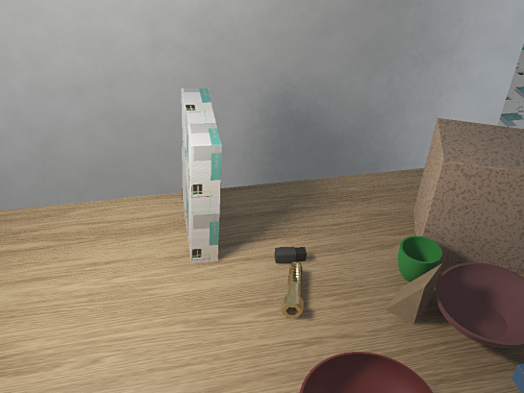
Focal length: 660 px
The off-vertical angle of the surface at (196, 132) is 90 degrees.
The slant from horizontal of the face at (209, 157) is 90 degrees.
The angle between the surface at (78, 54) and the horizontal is 90 degrees.
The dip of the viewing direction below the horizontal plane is 36 degrees.
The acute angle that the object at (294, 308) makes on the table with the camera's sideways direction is 84 degrees.
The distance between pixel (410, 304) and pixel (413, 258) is 10.1 cm.
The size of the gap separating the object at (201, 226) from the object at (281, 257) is 7.1 cm.
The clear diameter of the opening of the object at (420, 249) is 4.5 cm.
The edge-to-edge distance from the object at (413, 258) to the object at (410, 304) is 0.7 cm.
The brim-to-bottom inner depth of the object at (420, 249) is 3.7 cm.
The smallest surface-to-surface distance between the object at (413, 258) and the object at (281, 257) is 11.1 cm.
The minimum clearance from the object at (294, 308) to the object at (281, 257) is 1.5 cm.
